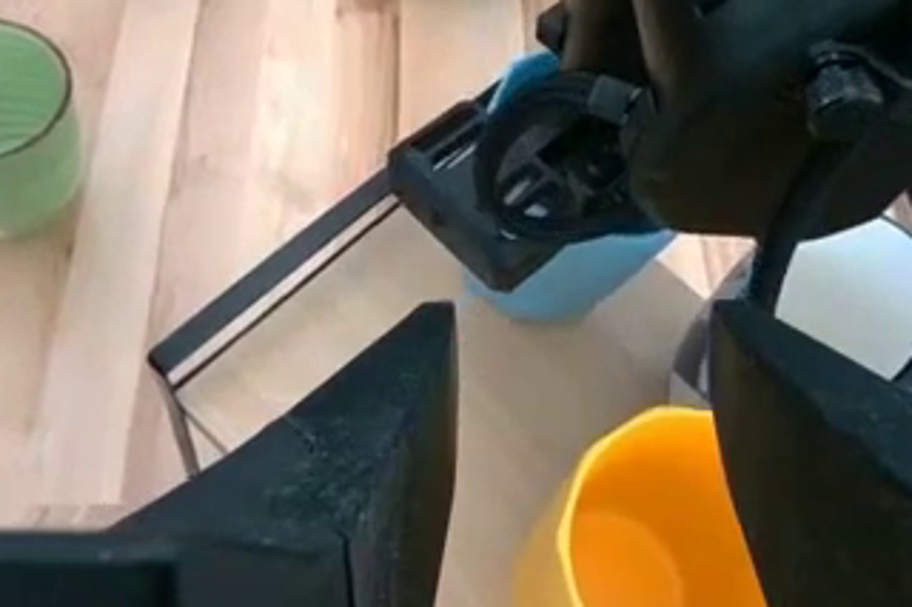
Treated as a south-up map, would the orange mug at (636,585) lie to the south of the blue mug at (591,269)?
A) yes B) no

B)

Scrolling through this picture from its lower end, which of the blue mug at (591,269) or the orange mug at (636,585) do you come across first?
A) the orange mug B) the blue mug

A)

